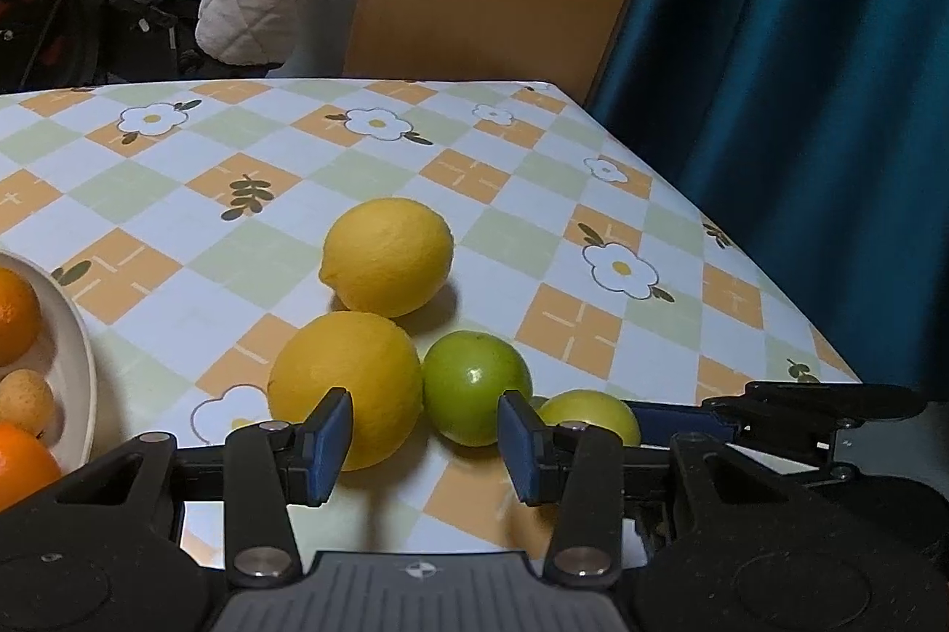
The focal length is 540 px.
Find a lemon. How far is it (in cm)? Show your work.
Pixel: (359, 353)
Edge pixels: (290, 338), (412, 428)
Size in the image = √((412 − 290)² + (428 − 338)²) = 152 px
Actual size ≈ 5.5 cm
Distance = focal length × actual size ÷ size in the image = 540 × 5.5 ÷ 152 = 19.5 cm
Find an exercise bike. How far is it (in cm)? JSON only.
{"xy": [64, 9], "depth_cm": 87.8}
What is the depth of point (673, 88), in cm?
55.9
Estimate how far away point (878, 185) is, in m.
0.38
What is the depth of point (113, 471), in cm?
8.2
